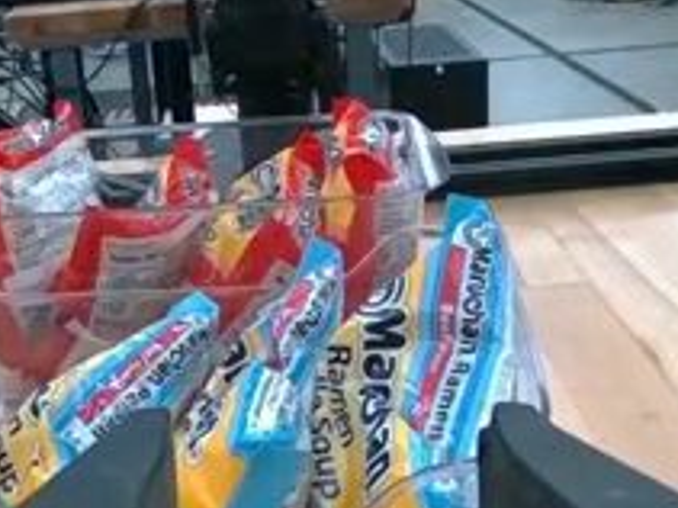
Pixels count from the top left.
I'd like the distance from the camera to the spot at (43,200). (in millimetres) 494
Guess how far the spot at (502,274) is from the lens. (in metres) 0.341
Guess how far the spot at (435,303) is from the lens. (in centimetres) 33.0
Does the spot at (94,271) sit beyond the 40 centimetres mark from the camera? yep
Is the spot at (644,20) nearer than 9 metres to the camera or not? yep
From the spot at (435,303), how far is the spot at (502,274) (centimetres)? 2.7
